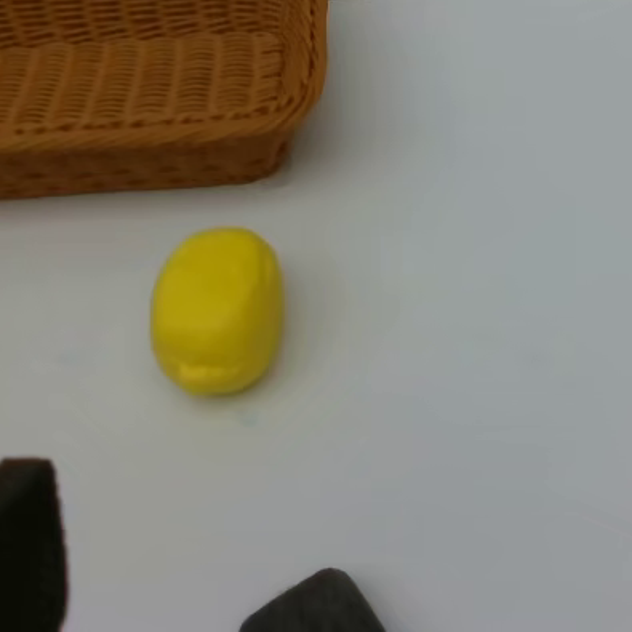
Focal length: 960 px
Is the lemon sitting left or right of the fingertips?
left
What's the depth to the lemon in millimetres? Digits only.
419
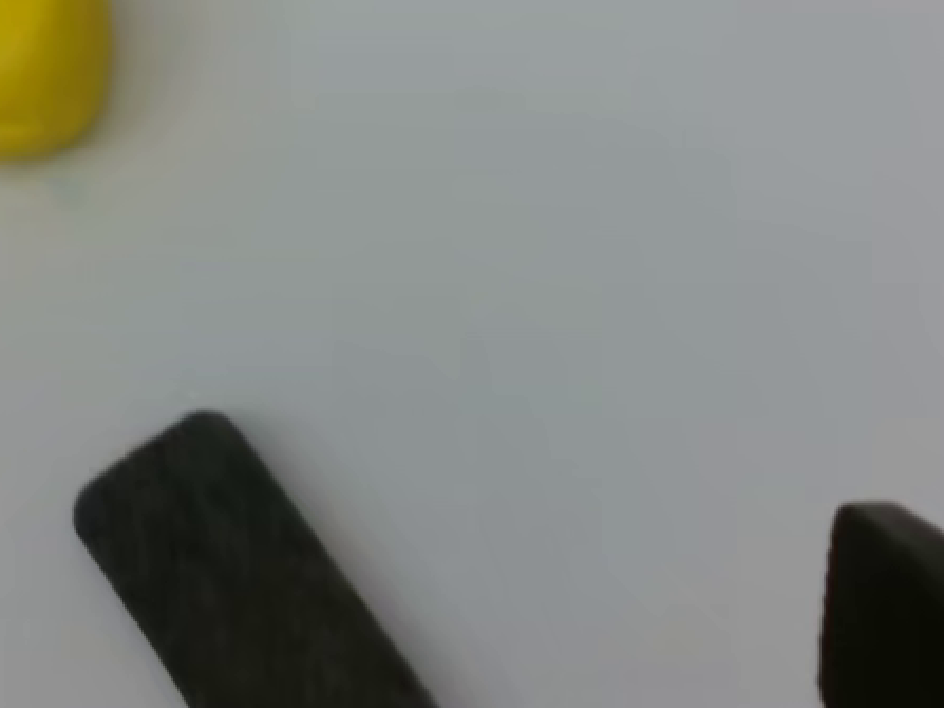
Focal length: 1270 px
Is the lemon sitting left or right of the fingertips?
left
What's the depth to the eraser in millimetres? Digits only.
320
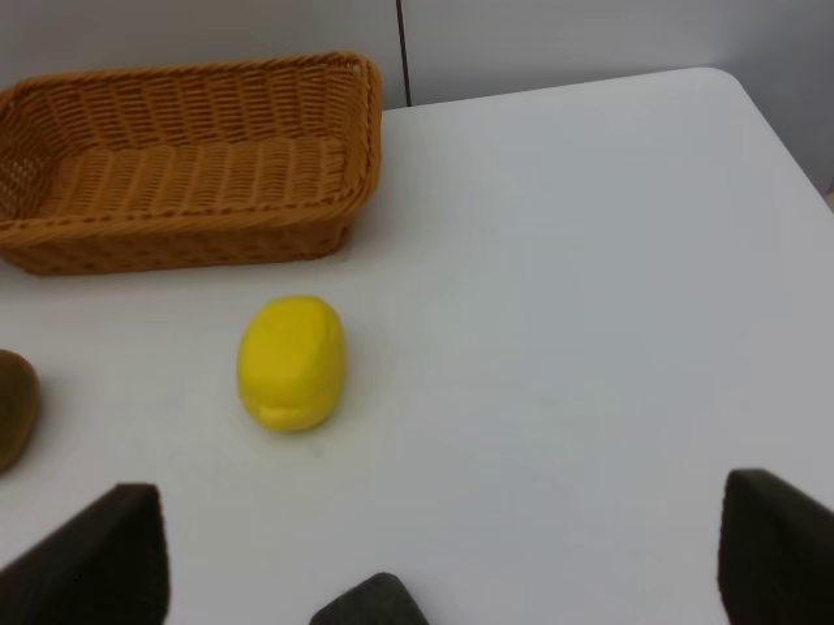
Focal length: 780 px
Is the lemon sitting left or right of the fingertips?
left
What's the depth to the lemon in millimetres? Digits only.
419
